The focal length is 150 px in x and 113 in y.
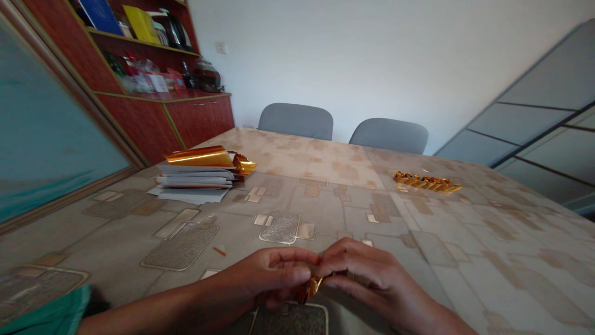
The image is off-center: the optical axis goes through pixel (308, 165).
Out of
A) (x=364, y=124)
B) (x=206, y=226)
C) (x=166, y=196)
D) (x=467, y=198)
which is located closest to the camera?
(x=206, y=226)

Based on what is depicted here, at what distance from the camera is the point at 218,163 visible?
0.342 metres

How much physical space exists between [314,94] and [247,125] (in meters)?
0.870

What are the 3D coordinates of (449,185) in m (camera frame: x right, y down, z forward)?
(0.453, 0.085, 0.471)

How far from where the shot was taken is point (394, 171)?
1.806 ft

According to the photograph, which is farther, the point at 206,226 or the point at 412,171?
the point at 412,171

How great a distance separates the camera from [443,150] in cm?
156.2

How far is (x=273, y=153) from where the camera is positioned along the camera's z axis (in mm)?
538

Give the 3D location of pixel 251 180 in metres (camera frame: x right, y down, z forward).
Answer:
(-0.154, 0.052, 0.393)

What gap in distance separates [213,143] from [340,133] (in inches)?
49.90

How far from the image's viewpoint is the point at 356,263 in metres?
0.150

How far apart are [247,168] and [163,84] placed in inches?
54.58

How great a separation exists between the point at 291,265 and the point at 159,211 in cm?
27.1

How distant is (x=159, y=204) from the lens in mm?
285

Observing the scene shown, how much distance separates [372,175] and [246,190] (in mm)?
400

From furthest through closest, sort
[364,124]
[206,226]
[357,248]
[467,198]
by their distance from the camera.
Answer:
[364,124]
[467,198]
[206,226]
[357,248]

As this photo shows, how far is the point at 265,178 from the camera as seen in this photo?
410mm

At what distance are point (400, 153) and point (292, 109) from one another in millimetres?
626

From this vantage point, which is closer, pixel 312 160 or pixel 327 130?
pixel 312 160

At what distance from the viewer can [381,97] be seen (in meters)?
1.434

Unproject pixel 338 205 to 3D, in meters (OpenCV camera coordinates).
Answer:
(0.070, 0.128, 0.353)

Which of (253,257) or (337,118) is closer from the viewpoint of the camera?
(253,257)

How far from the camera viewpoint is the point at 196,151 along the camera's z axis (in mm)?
337
